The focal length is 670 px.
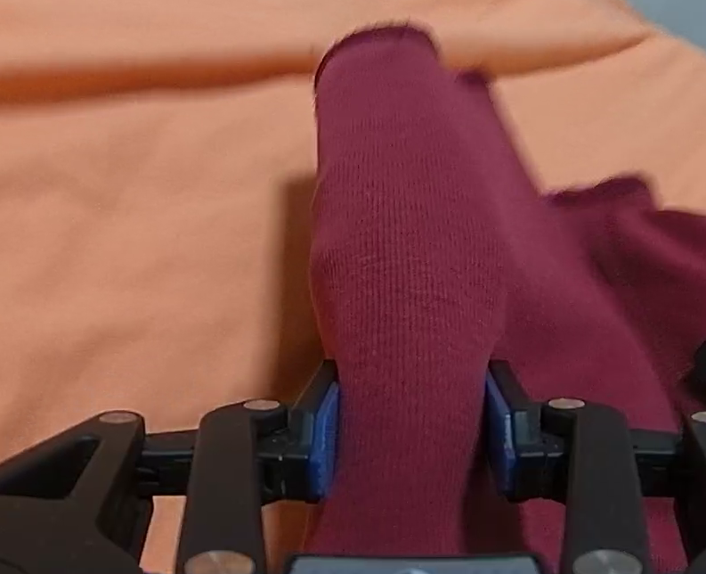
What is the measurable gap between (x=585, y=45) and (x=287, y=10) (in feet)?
0.983

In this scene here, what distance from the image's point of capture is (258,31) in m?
0.312

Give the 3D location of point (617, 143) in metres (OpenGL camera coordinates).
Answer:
(0.190, 0.101, -0.438)

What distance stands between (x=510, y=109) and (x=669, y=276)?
0.749 feet

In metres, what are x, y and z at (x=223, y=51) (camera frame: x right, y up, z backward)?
(-0.061, 0.107, -0.286)

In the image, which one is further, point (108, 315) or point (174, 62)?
point (174, 62)

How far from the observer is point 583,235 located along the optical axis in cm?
22.3

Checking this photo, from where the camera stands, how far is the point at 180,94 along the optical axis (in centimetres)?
27.0

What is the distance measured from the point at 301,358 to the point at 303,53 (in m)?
0.174

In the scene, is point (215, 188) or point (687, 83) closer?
point (215, 188)

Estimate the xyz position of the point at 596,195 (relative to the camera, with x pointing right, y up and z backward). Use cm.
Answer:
(9.2, 3.3, -23.5)

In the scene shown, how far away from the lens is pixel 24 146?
21.9 centimetres

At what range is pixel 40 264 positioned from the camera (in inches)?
7.56

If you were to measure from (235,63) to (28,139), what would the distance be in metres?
0.108

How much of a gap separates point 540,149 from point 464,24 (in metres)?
0.111

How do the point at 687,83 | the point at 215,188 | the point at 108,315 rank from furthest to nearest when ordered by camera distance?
the point at 687,83
the point at 215,188
the point at 108,315

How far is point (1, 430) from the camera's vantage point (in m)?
0.155

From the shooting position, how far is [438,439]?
11.3 cm

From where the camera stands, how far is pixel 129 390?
0.176 meters

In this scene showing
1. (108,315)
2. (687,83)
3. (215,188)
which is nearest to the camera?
(108,315)

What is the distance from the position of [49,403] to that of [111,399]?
0.059 ft

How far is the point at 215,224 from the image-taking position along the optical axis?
22.8cm

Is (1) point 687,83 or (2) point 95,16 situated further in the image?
(1) point 687,83
